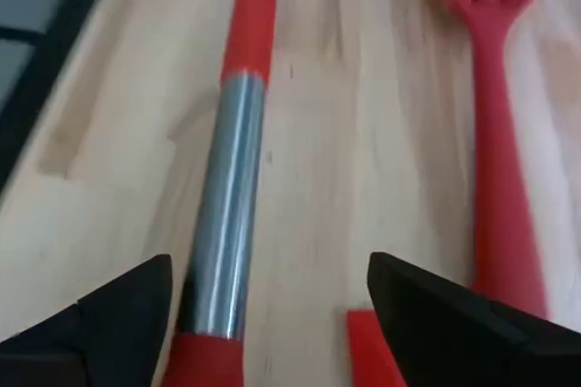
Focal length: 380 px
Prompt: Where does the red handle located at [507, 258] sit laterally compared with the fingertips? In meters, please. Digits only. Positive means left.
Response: -0.087

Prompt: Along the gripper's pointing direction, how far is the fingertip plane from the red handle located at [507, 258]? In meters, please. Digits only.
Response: 0.029

